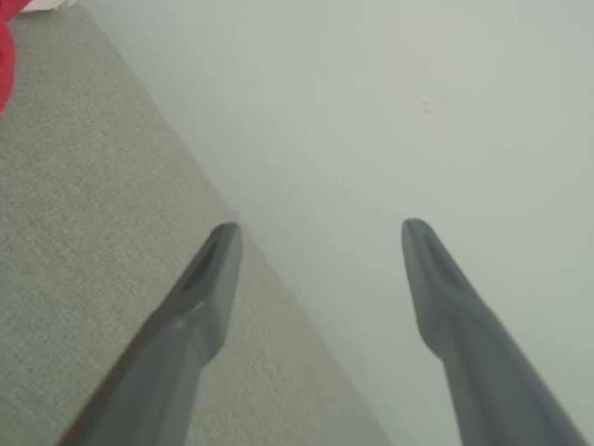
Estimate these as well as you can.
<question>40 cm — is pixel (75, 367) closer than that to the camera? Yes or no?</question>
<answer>Yes</answer>
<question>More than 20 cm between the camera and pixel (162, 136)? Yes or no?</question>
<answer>Yes</answer>
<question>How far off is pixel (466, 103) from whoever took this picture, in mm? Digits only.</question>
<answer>558</answer>
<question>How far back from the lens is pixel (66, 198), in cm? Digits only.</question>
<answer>25.9</answer>
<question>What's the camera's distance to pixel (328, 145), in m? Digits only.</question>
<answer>0.609</answer>
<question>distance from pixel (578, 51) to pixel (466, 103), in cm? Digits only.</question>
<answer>16.6</answer>
